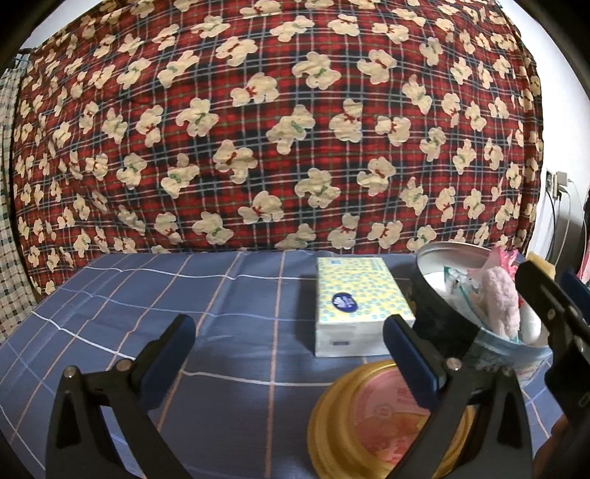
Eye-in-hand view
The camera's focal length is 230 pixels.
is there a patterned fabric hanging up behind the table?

yes, there is

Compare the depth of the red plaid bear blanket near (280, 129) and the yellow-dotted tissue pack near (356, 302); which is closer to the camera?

The yellow-dotted tissue pack is closer.

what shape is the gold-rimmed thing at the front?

round

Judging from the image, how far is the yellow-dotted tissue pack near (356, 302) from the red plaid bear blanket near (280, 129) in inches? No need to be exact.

I'd say 11in.

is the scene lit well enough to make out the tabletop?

Yes, the light is bright enough to see the tabletop clearly.

